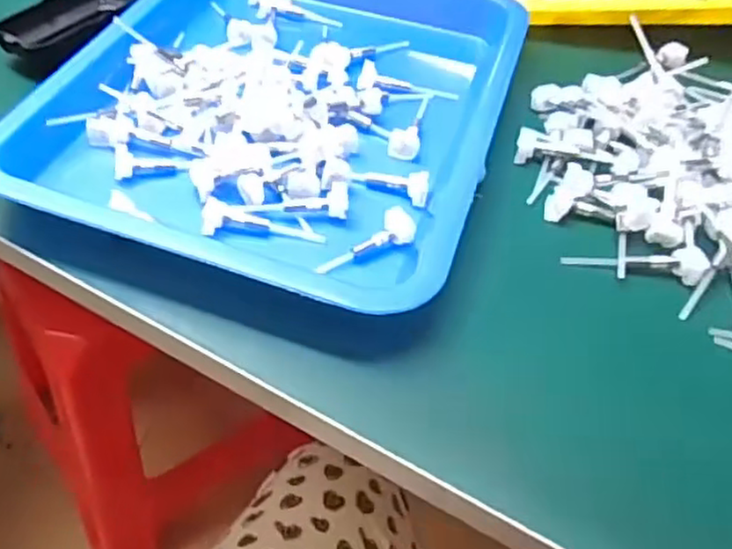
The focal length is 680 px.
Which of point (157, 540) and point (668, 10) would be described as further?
point (157, 540)

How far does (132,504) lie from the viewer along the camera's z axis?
82.3cm

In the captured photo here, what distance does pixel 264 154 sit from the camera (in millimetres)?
394

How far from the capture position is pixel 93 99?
0.413 m

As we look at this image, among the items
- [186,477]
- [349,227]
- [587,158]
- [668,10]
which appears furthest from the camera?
[186,477]

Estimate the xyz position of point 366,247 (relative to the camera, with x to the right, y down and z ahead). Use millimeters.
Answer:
(-1, -15, 361)

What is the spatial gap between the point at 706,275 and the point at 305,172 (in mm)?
215

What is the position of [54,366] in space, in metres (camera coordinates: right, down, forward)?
(-0.320, 0.094, 0.664)

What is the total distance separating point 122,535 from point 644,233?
74.0cm

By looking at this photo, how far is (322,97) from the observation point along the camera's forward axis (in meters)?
0.431

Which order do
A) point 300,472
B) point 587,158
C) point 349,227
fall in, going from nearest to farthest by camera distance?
point 349,227
point 587,158
point 300,472

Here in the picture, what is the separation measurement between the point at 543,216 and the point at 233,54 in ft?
0.740

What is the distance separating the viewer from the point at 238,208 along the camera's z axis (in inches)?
14.37

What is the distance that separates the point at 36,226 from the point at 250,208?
0.434 feet

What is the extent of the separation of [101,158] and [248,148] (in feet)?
0.294

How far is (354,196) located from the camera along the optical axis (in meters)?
0.390

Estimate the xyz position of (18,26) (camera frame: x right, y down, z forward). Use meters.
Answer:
(-0.253, -0.180, 0.459)

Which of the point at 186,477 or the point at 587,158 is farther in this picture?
the point at 186,477

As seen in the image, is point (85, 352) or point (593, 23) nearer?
point (593, 23)

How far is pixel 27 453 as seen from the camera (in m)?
1.047

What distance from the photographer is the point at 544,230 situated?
400mm

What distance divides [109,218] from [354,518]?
32.1 centimetres

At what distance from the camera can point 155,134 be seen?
15.85 inches
